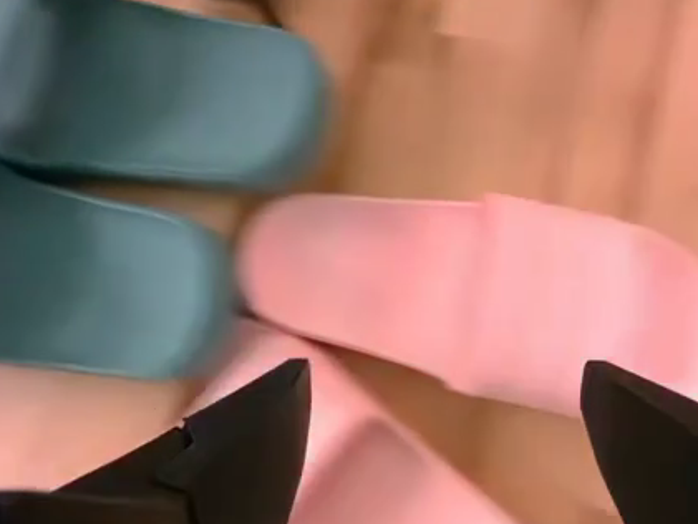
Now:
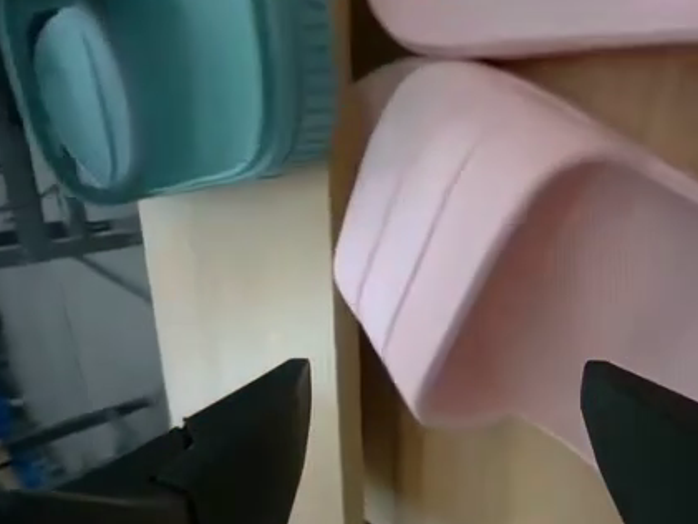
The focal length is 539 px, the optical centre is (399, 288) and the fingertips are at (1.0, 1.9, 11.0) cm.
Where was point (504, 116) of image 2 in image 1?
[333, 381]
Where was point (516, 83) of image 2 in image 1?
[338, 363]
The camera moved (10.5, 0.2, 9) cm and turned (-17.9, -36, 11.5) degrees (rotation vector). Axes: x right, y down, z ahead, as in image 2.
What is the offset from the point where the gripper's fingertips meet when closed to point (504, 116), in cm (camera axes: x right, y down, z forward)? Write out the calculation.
In image 1: (333, 381)
Lens distortion: small
With the camera's turn undone = (333, 381) rotated by (17.9, 36, -11.5) degrees = (703, 181)
Shift in x = 703 - 504 = 199 px
Pixels from centre = 703 - 399 = 304 px
Depth = (focal length * move right - pixels from centre * move ahead) / shift = (539 * 10.5 - 304 * 9) / 199 = (5659.5 - 2736) / 199 = 2923.5 / 199 = 14.7 cm
Right of the camera = (x - centre x) * depth / focal length = (504 - 399) * 14.7 / 539 = 2.9 cm
Down from the camera = (y - centre y) * depth / focal length = (116 - 288) * 14.7 / 539 = -4.7 cm
Offset = (right, down, depth) - fingertips = (2.9, -4.7, 14.7) - (1.0, 1.9, 11.0) = (1.9, -6.6, 3.7) cm
Between the fingers? no
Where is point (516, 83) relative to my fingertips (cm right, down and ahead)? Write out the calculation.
In image 1: (338, 363)
Lens distortion: small
With the camera's turn undone = (338, 363) rotated by (17.9, 36, -11.5) degrees = (706, 160)
Shift in x = 706 - 516 = 190 px
Pixels from centre = 706 - 399 = 307 px
Depth = (focal length * move right - pixels from centre * move ahead) / shift = (539 * 10.5 - 307 * 9) / 190 = (5659.5 - 2763) / 190 = 2896.5 / 190 = 15.2 cm
Right of the camera = (x - centre x) * depth / focal length = (516 - 399) * 15.2 / 539 = 3.3 cm
Down from the camera = (y - centre y) * depth / focal length = (83 - 288) * 15.2 / 539 = -5.8 cm
Offset = (right, down, depth) - fingertips = (3.3, -5.8, 15.2) - (1.0, 1.9, 11.0) = (2.3, -7.7, 4.2) cm
Between the fingers? no
